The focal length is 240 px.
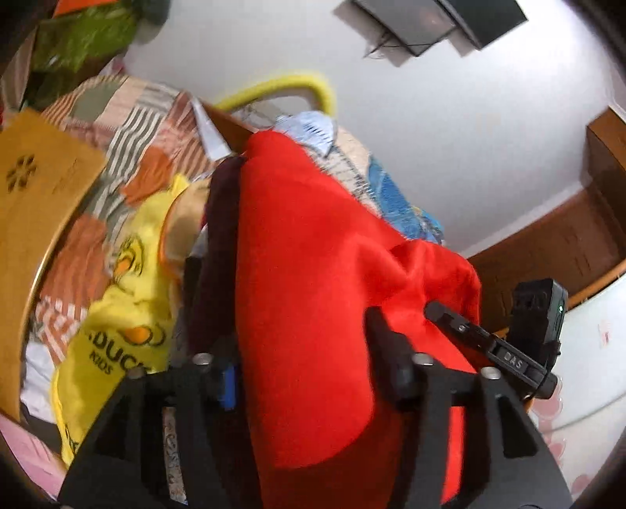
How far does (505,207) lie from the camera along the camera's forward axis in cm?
148.2

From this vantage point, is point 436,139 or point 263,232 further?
point 436,139

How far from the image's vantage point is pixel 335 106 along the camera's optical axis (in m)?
0.997

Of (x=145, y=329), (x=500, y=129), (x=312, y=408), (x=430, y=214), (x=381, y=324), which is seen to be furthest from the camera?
(x=430, y=214)

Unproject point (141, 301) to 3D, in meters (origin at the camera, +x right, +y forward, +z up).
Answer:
(-0.219, 0.246, -0.060)

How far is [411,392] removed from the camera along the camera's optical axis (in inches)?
2.40

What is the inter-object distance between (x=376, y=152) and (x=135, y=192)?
1.183 m

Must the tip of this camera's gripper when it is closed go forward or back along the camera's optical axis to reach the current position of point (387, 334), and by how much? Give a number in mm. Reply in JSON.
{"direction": "back", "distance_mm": 46}

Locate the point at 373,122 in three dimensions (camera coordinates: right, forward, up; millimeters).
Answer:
(305, 1060, 668)

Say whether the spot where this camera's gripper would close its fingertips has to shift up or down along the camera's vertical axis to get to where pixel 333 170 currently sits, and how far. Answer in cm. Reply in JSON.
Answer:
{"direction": "up", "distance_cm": 17.8}

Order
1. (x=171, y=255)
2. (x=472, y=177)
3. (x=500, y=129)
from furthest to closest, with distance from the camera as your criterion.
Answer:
(x=472, y=177) > (x=500, y=129) > (x=171, y=255)

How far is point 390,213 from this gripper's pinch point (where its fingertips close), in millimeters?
503

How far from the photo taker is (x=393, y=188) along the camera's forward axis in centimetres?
61.5

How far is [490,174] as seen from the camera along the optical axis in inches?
49.06

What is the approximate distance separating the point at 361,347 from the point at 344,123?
47.95 inches

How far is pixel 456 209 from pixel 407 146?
2.359 ft

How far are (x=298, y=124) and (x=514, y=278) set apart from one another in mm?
2235

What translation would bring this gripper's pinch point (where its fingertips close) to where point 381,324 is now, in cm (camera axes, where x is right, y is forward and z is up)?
(2.7, -4.0, 0.7)

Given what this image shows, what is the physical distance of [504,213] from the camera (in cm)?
154.6

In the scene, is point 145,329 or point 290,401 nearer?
point 290,401

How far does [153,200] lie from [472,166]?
163.6cm

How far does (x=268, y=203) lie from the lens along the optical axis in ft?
0.348

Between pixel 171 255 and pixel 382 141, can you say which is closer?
pixel 171 255

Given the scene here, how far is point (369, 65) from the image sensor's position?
80.5cm

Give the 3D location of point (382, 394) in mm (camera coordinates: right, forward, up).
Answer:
(23, 69, -48)

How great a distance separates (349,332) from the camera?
0.278 feet

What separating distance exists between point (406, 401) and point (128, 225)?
0.509m
